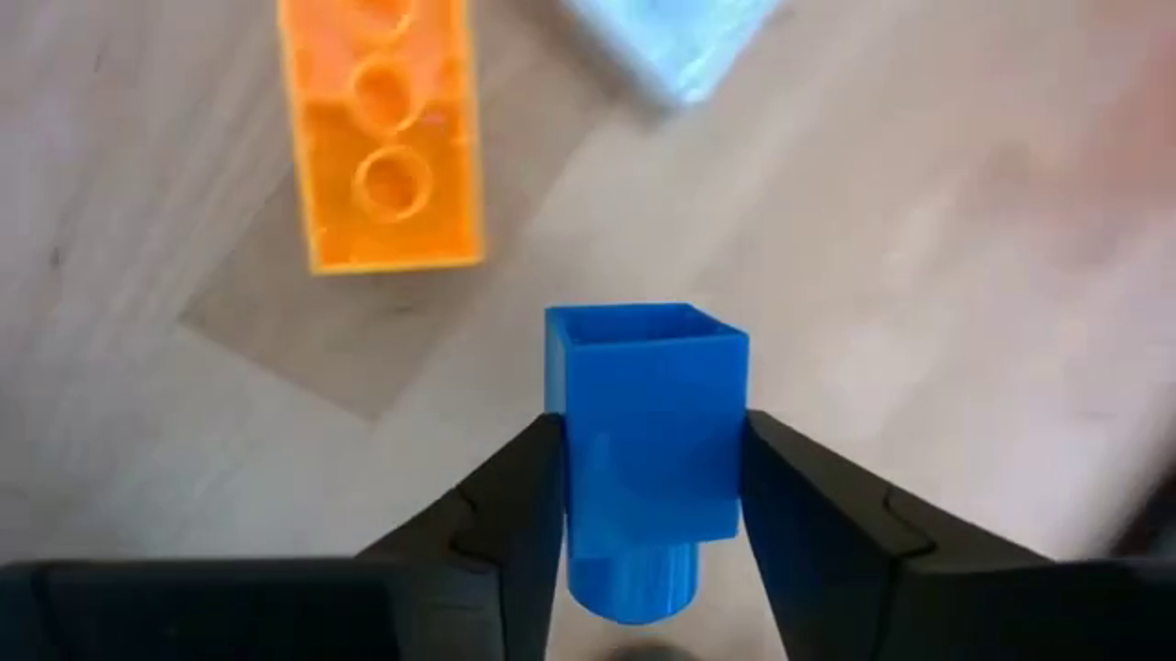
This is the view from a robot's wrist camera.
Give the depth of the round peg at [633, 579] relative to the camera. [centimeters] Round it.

Around 10 cm.

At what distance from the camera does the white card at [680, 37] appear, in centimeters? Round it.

Looks like 12 cm.

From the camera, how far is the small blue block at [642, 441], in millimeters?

Its depth is about 92 mm.

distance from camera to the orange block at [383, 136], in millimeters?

The camera is 106 mm from the orange block at [383, 136].

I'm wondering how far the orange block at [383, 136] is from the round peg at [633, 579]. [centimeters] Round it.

Close to 9 cm.

